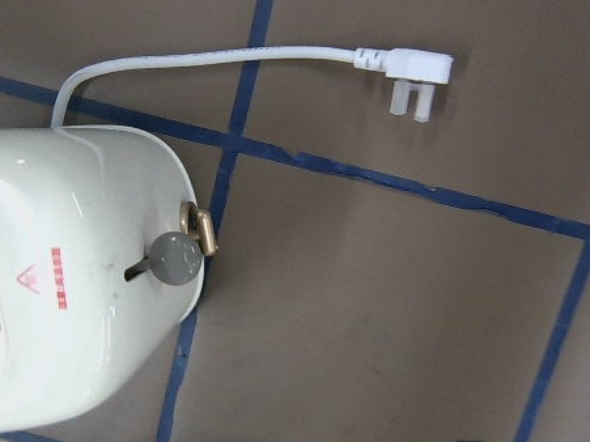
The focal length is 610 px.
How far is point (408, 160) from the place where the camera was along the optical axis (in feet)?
1.26

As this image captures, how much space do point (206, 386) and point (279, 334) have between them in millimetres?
63

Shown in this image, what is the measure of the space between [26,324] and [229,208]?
0.17m

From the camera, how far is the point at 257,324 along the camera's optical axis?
1.325ft

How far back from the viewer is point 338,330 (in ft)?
1.32

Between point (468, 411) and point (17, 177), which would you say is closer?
point (17, 177)

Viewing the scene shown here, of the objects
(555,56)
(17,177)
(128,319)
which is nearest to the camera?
(17,177)

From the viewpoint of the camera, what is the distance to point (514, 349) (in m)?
0.40

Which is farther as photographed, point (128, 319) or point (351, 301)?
point (351, 301)

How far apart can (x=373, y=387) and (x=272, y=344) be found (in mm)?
74

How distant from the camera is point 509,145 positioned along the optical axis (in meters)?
0.38

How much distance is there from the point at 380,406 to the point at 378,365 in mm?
29

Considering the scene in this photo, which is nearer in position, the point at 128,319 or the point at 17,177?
the point at 17,177

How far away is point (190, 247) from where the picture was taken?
0.28 metres

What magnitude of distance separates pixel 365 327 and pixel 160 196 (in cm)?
16.4

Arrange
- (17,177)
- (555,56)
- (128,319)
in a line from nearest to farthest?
1. (17,177)
2. (128,319)
3. (555,56)

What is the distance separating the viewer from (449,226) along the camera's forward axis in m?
0.39

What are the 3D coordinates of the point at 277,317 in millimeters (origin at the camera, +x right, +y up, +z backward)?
(-11, -64, -403)

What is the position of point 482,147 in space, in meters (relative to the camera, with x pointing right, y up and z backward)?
(0.116, 0.046, -0.381)

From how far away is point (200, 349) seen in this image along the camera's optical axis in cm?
40.8

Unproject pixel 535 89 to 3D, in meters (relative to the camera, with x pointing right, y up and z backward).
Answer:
(0.146, 0.079, -0.375)

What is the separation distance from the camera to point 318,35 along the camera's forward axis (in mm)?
377

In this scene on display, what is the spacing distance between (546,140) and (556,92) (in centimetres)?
2.9
